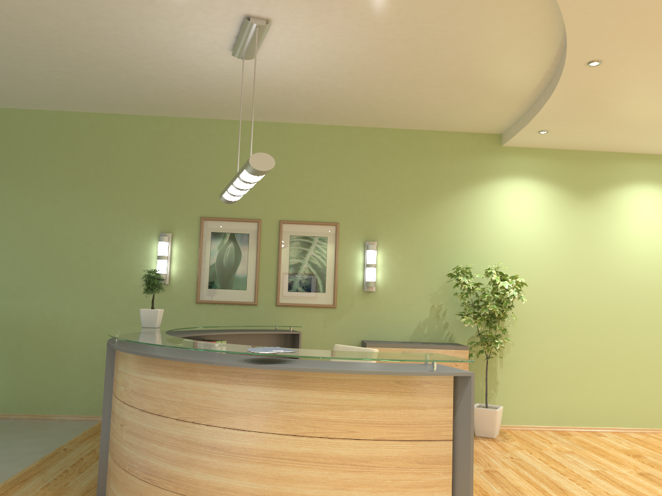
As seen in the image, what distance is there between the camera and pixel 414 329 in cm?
667

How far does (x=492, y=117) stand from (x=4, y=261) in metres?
5.71

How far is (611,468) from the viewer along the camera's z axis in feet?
16.9

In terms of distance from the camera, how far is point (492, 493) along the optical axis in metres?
4.36

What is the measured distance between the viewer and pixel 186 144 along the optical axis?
671 centimetres

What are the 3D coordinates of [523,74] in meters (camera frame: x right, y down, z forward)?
(1.73, -1.56, 5.15)

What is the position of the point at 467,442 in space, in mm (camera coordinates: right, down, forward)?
(687, 983, 2892)

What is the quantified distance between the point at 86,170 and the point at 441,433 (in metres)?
5.33

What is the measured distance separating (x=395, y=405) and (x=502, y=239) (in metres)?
4.40

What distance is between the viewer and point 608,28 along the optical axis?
3.94 m

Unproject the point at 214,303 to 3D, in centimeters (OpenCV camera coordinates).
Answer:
(-132, 63, 654)

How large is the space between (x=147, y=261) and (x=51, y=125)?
1.94 m

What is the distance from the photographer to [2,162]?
21.5 feet

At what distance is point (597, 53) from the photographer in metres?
4.34

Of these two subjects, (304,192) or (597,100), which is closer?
(597,100)

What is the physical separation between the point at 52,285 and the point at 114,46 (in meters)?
2.97

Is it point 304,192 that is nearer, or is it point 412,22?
point 412,22

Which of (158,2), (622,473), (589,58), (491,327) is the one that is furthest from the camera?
(491,327)

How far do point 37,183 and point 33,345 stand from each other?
72.0 inches

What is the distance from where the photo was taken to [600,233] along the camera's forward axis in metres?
6.91

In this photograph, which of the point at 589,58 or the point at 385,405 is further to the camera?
the point at 589,58

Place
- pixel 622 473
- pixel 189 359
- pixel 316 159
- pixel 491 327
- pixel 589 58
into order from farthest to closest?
pixel 316 159 > pixel 491 327 > pixel 622 473 > pixel 589 58 > pixel 189 359

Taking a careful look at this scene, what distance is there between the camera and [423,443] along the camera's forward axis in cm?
289
